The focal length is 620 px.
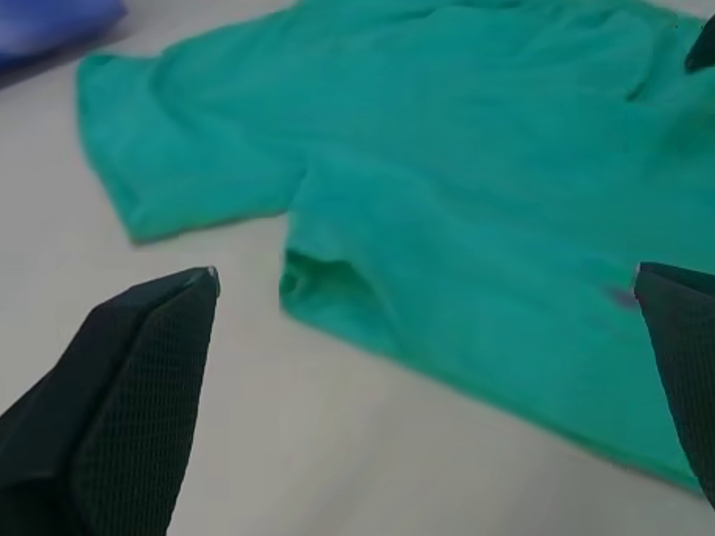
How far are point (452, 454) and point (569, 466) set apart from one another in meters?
0.035

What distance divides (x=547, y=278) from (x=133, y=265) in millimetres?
184

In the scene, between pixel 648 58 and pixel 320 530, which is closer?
pixel 320 530

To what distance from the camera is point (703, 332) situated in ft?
0.270

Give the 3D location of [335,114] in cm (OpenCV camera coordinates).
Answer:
(-1.3, -8.9, 35.3)

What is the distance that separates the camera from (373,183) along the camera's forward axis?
0.282 meters

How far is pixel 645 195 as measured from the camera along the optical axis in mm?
257

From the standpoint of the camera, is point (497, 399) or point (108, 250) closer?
point (497, 399)

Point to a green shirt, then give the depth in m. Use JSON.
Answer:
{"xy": [503, 181], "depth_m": 0.282}

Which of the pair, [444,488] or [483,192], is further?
[483,192]

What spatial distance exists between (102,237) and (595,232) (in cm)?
23.0

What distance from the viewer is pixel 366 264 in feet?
0.793

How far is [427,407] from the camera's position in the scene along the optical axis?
0.677ft

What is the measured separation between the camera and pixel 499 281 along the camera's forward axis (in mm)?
232

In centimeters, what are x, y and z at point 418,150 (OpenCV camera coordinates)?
(3.1, -6.1, 31.3)

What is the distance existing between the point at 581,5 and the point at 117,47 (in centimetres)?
36.6

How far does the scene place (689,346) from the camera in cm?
8.6

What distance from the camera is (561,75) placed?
0.340 m
